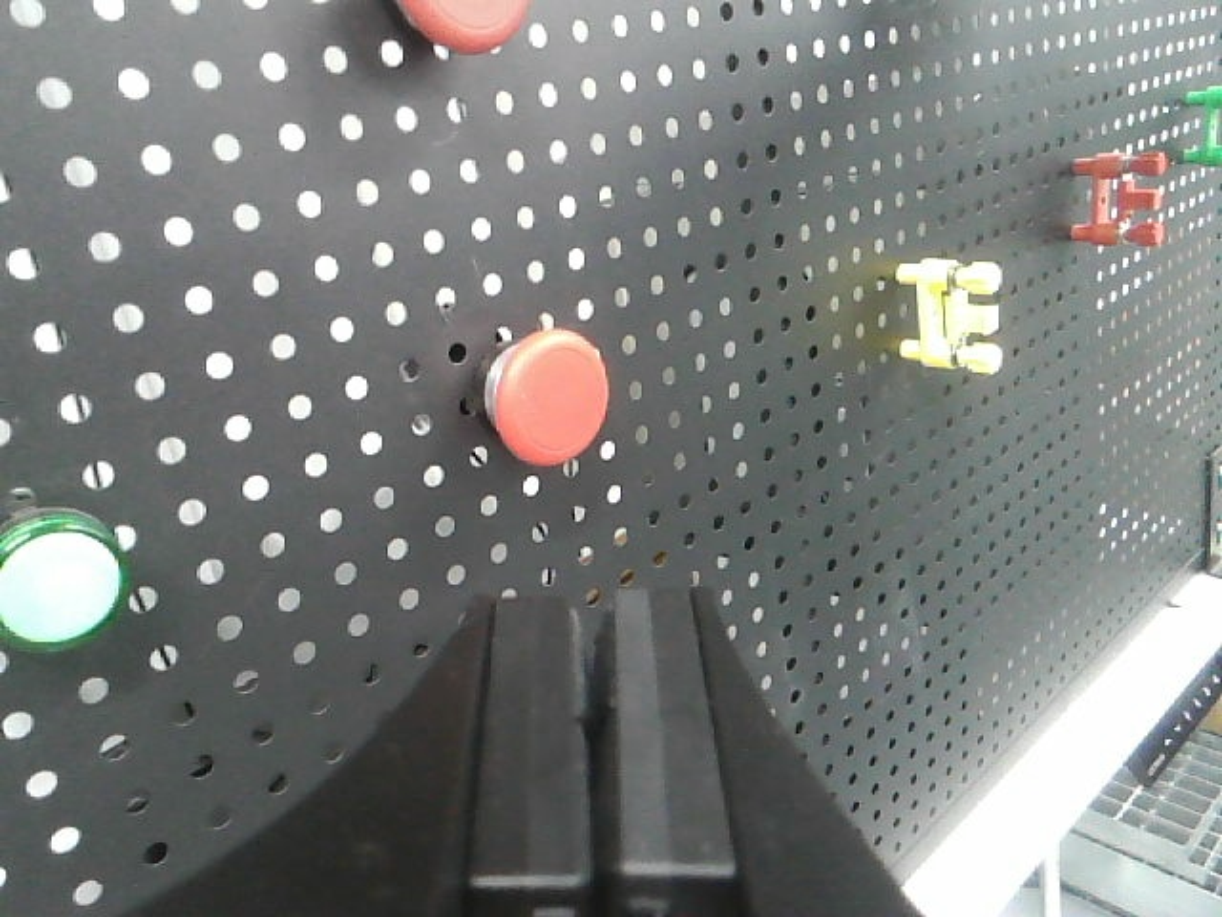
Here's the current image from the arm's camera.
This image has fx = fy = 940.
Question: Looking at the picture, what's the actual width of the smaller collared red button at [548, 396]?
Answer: 4 centimetres.

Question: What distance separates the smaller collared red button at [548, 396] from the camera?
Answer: 26 centimetres.

